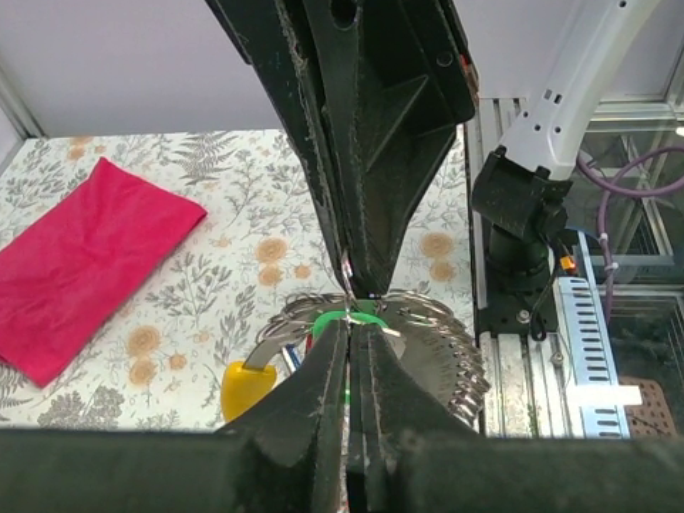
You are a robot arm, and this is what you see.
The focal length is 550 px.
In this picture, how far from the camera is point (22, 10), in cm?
The camera is 80.3 cm from point (22, 10).
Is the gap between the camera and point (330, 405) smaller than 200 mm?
yes
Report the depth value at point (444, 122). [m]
I'd say 0.201 m.
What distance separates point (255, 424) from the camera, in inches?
Estimated at 3.1 in.
